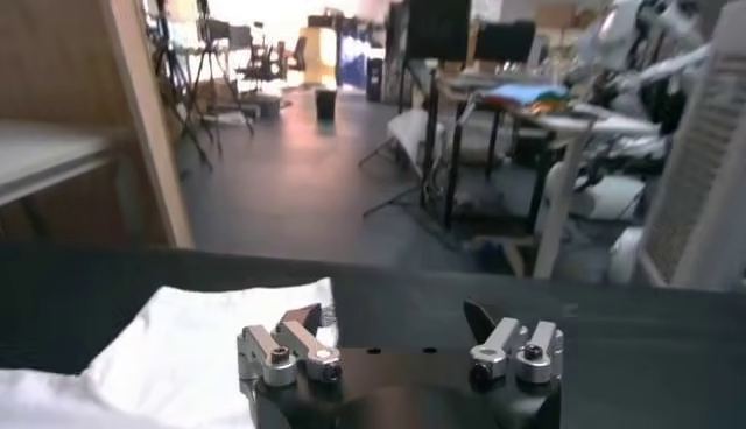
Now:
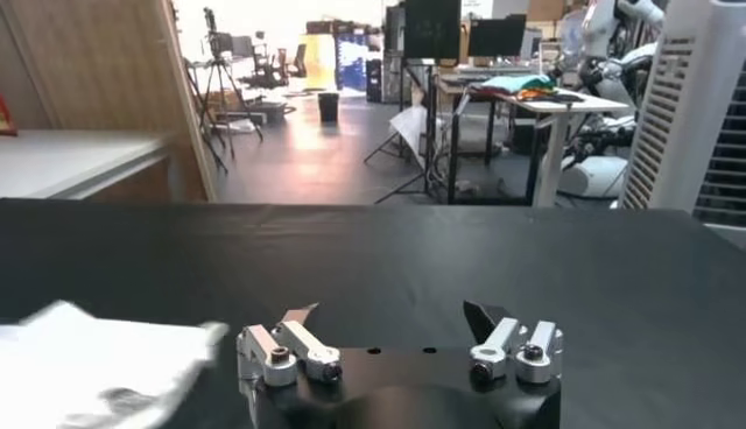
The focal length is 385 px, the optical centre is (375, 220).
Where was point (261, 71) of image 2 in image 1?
[258, 62]
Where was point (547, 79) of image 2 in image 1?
[562, 92]
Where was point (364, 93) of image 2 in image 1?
[364, 92]
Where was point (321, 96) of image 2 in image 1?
[318, 92]
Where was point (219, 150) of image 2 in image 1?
[206, 145]
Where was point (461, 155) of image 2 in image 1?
[460, 164]
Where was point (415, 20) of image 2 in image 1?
[420, 19]
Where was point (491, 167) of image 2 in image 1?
[492, 179]
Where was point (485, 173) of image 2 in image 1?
[485, 184]
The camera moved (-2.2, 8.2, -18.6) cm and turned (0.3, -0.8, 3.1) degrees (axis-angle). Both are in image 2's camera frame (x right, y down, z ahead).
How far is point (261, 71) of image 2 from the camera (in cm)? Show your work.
In image 1: (258, 62)
Lens distortion: small
With the camera's turn undone = (258, 62) rotated by (-0.3, 0.8, -3.1) degrees = (256, 71)
Parallax in x = 256 - 261 = -5 px, too small to triangulate
Depth by eye: about 578.4 cm
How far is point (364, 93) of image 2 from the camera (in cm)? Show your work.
In image 1: (364, 92)
Lens distortion: small
With the camera's turn undone = (364, 92) rotated by (-0.3, 0.8, -3.1) degrees = (363, 95)
Parallax in y = 95 - 93 = 2 px, too small to triangulate
Depth by eye: about 641.5 cm
